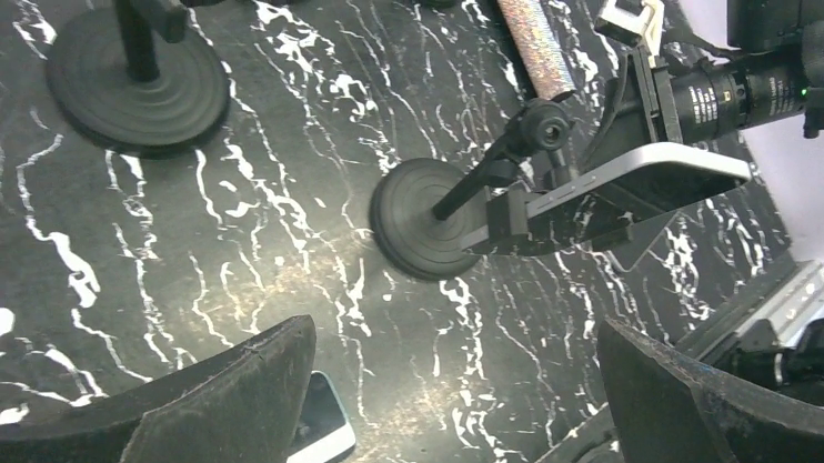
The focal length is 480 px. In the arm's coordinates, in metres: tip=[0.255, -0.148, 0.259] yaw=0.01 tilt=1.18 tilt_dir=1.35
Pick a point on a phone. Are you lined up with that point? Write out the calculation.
Phone: at (324, 439)
Going straight down, the gripper lands at: (295, 363)
Error right in the picture ≈ 0.023 m
Error up in the picture ≈ -0.054 m
Picture right, in the arm's axes = (cos(yaw), sin(yaw)) = (cos(0.01), sin(0.01)) = (1.000, 0.010)
Picture up, in the arm's axes = (-sin(yaw), cos(yaw)) = (-0.010, 1.000)
Move = error right × picture right + error up × picture up = 0.023 × (1.000, 0.010) + (-0.054) × (-0.010, 1.000) = (0.024, -0.054) m
Target = tip + move = (0.255, -0.148) + (0.024, -0.054) = (0.279, -0.202) m
Distance to move = √(0.024² + (-0.054)²) = 0.059 m
Lined up (within 0.02 m)? 0.059 ≥ 0.02, so no
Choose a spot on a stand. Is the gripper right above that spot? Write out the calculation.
Stand: at (139, 86)
Going straight down, the gripper lands at: (295, 363)
Error right in the picture ≈ -0.125 m
Error up in the picture ≈ 0.186 m
Picture right, in the arm's axes = (cos(yaw), sin(yaw)) = (cos(0.01), sin(0.01)) = (1.000, 0.010)
Picture up, in the arm's axes = (-sin(yaw), cos(yaw)) = (-0.010, 1.000)
Move = error right × picture right + error up × picture up = -0.125 × (1.000, 0.010) + 0.186 × (-0.010, 1.000) = (-0.127, 0.185) m
Target = tip + move = (0.255, -0.148) + (-0.127, 0.185) = (0.128, 0.037) m
Distance to move = √((-0.127)² + 0.185²) = 0.224 m
Lined up (within 0.02 m)? 0.224 ≥ 0.02, so no
